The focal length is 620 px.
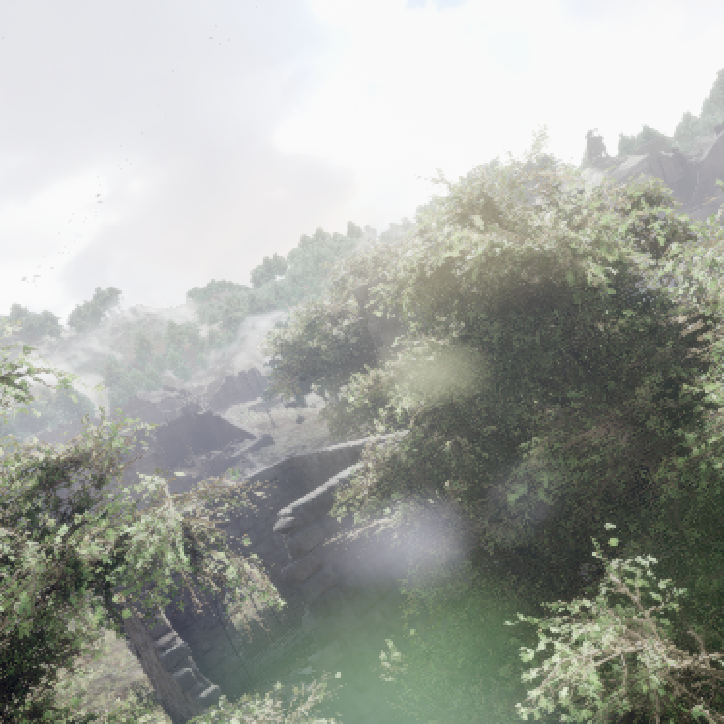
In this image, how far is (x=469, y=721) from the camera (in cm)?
464

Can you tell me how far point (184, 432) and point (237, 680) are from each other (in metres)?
43.9

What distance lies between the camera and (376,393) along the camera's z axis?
273 inches

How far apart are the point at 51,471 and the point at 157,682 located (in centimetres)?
901

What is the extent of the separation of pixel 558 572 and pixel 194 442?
53.7 metres

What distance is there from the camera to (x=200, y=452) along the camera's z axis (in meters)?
56.6

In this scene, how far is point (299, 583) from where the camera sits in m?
10.5

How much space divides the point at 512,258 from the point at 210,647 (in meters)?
13.3

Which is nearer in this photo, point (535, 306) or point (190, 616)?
point (535, 306)

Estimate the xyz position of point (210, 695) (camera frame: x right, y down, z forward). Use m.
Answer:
(-3.06, 6.74, 11.99)

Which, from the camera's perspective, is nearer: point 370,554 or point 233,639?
point 370,554

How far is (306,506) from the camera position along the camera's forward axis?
11.1 metres

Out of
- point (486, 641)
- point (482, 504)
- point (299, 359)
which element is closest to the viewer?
point (486, 641)

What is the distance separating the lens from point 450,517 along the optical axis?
6168 mm

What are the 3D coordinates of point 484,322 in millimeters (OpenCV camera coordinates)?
(1177, -356, 5902)

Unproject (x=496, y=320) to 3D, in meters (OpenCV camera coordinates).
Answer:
(1.29, -0.38, 5.92)

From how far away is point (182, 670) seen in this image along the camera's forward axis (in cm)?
1243

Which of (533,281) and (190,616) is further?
(190,616)

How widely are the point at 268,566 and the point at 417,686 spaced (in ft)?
38.6

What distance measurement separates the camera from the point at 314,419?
2232 inches

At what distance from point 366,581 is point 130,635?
6.13 m

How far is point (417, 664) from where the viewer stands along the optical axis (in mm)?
5331

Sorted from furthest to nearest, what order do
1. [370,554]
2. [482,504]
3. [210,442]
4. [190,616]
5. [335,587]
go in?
[210,442], [190,616], [370,554], [335,587], [482,504]
